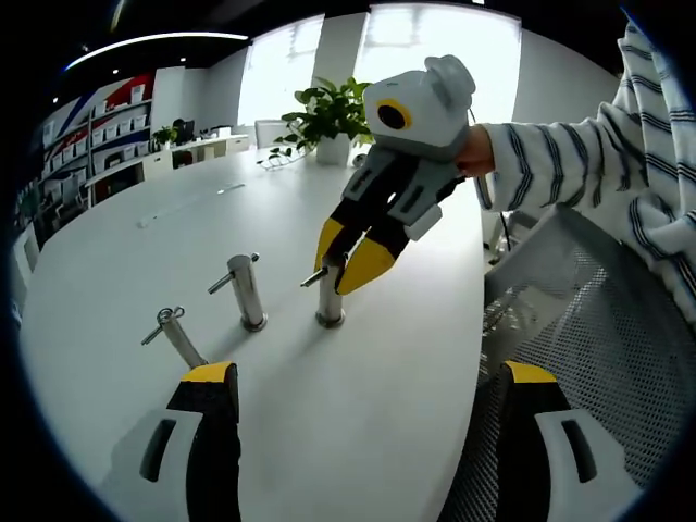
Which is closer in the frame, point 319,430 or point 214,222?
point 319,430

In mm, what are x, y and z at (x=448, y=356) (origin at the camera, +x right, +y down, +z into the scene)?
(75, 81, 185)

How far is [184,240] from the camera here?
271 millimetres

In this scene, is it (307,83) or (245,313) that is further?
(307,83)

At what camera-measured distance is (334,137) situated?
69.6 centimetres

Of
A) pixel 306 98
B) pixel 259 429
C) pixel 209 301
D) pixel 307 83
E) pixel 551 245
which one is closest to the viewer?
pixel 259 429

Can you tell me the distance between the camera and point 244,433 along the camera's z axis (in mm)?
106

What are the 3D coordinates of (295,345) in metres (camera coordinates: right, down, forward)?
(-0.057, 0.065, 0.176)

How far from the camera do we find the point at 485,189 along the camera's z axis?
0.219 metres

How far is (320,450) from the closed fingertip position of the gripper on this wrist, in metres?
0.067

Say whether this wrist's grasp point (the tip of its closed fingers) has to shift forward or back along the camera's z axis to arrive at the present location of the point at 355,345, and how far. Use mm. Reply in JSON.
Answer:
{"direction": "forward", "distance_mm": 70}

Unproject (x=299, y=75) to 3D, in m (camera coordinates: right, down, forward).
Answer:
(-0.914, -2.681, 2.310)

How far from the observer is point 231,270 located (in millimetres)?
143

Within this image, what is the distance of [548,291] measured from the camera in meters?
0.197

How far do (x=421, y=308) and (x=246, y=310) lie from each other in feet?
0.557

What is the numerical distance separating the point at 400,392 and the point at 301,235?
0.252 meters

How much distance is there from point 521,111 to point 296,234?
2395mm

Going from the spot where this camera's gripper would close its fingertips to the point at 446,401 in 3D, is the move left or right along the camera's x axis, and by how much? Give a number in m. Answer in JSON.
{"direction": "right", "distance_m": 0.060}

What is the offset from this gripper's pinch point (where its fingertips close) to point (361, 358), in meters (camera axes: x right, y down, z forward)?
(-0.006, 0.016, 0.060)

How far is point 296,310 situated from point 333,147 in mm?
738

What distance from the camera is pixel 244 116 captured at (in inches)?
117.75

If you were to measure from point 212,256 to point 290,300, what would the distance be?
14.0 centimetres

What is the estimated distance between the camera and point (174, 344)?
0.345 feet

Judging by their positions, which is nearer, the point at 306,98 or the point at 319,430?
the point at 319,430

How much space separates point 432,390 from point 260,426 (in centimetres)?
12.9

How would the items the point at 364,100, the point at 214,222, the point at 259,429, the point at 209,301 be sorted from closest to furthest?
the point at 259,429
the point at 364,100
the point at 209,301
the point at 214,222

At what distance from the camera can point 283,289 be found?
0.228m
